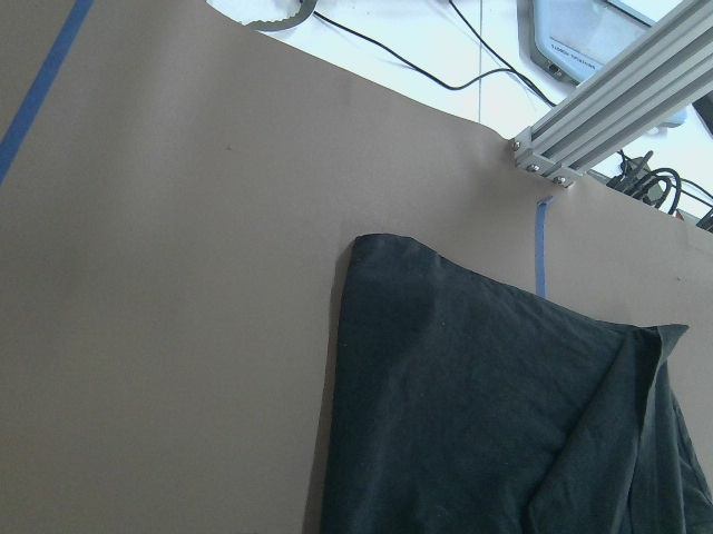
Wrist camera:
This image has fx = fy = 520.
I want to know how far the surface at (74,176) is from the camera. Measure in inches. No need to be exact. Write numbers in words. twelve inches
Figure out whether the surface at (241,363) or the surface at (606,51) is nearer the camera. the surface at (241,363)
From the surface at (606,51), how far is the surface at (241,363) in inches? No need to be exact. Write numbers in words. thirty inches
